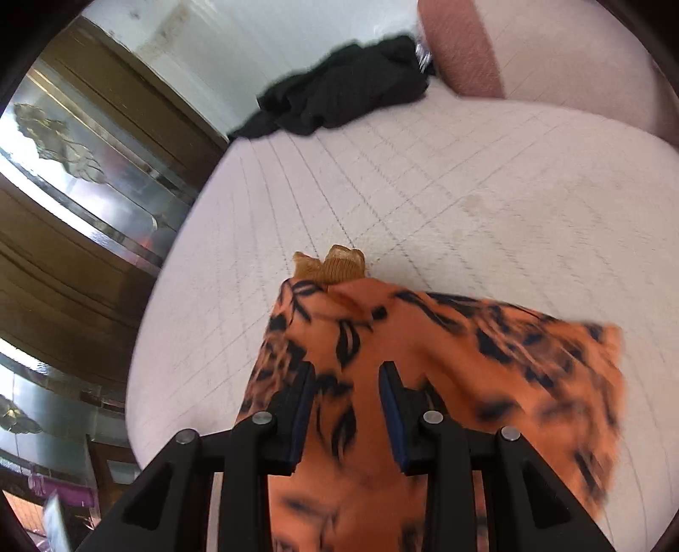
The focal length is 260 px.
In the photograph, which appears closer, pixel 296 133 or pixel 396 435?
pixel 396 435

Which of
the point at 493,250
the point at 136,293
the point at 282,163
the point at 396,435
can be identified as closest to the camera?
the point at 396,435

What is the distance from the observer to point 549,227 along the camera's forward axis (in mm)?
153

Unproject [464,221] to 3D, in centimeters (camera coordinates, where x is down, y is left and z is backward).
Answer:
(-6.4, -9.8, -19.2)

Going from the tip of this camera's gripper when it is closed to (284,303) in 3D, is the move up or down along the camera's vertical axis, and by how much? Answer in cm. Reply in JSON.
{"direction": "up", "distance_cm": 3.3}

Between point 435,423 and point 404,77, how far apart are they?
1.270ft

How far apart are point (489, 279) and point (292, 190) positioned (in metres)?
0.261

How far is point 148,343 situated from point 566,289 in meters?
0.562

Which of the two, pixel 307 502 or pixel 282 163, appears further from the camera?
pixel 282 163

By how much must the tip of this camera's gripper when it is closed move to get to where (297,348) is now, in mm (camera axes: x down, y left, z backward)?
(-8, 28, -15)

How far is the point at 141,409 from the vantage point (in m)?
0.313

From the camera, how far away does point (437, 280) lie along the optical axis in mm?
184

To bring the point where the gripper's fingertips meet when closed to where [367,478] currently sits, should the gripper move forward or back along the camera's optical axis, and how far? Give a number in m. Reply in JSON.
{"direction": "back", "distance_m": 0.028}

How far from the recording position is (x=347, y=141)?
30.7 cm

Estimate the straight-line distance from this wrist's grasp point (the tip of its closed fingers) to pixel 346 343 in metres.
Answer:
0.016

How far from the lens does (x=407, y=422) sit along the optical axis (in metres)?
0.075

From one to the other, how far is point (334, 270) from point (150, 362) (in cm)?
38.1

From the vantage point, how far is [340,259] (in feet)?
0.577

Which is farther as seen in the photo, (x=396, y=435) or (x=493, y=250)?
(x=493, y=250)

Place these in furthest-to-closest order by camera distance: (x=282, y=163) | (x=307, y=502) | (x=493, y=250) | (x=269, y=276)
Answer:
(x=282, y=163)
(x=269, y=276)
(x=493, y=250)
(x=307, y=502)

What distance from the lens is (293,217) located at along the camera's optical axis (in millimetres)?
289

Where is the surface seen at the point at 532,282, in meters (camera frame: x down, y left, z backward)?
(-0.011, -0.132, -0.148)

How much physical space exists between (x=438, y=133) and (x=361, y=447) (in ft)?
1.027

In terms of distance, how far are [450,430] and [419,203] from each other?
0.200 m

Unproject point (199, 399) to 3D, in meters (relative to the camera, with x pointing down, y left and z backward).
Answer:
(0.113, 0.163, -0.245)

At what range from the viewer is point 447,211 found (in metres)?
0.202

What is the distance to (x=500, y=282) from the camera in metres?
0.161
